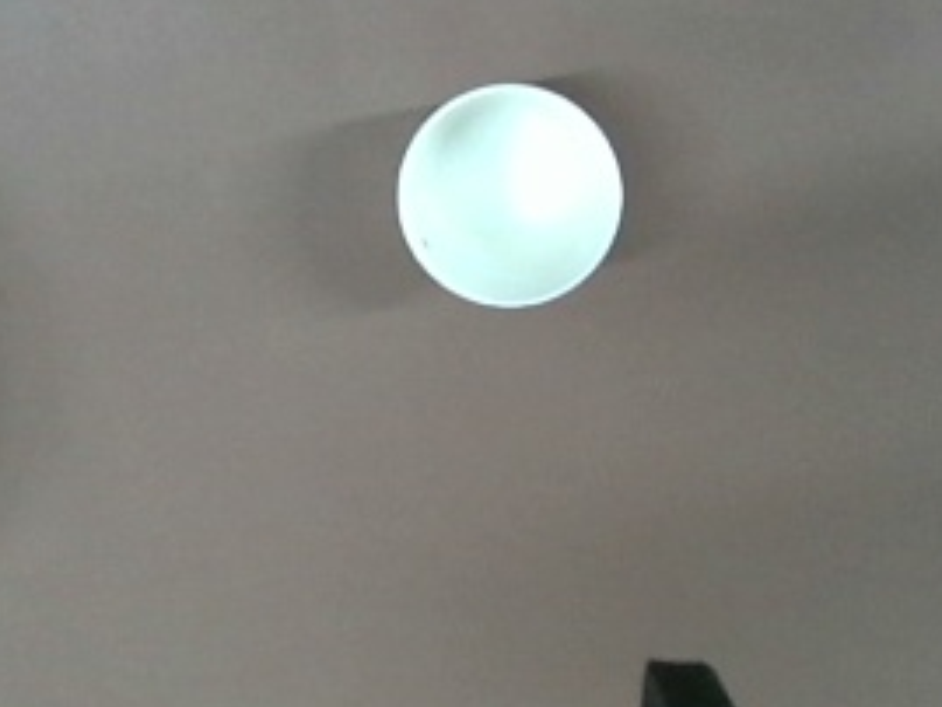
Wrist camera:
Please check if the cup at pixel (513,197)'s width goes beyond 10 centimeters. Return a boolean. -> False
what is distance of the cup at pixel (513,197) to the camera
Use cm. -> About 46.7 centimeters
